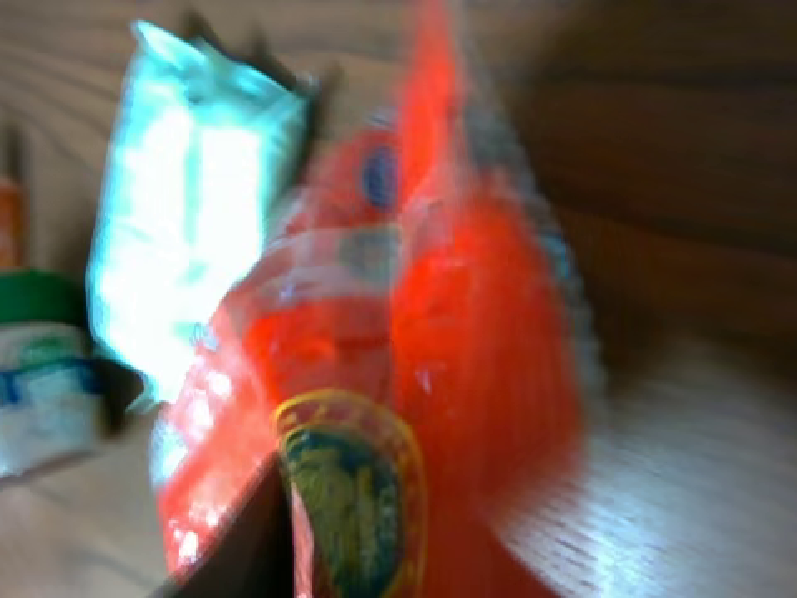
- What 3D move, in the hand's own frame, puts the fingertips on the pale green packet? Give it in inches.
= left by 1.6, then up by 2.0, then forward by 3.9
